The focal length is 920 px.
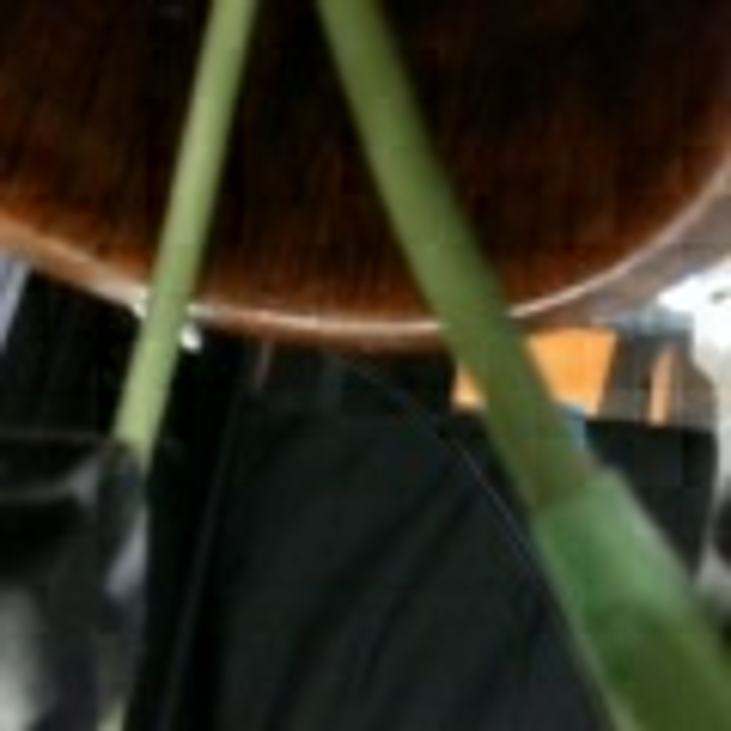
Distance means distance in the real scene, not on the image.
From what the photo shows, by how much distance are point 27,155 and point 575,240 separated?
5.7 centimetres

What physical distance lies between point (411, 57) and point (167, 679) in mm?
990

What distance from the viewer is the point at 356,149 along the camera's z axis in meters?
0.11

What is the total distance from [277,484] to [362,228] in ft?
3.63

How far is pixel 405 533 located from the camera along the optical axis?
3.793ft

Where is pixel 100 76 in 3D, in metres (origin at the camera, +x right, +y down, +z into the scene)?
(-0.033, -0.035, 0.104)

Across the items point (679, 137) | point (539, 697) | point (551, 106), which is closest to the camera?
point (679, 137)

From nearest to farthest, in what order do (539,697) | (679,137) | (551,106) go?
(679,137) < (551,106) < (539,697)

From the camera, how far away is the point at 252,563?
1.16 metres

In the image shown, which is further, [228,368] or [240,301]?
[228,368]

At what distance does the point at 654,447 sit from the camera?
1153 millimetres

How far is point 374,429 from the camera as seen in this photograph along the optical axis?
121.2cm

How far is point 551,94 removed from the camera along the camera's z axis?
0.10m

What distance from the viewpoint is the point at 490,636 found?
3.602ft

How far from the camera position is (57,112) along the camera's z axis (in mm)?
100

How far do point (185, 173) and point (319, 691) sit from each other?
1068 millimetres

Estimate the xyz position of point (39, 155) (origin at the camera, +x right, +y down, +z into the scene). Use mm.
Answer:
(-37, -25, 98)

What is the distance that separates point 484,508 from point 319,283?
107.2 cm

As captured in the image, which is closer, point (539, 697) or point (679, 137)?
point (679, 137)

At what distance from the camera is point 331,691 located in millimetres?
1093

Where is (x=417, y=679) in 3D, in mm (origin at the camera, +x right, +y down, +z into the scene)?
(26, 335, 1089)

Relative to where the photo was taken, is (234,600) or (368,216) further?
(234,600)

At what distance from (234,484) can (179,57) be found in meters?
1.12
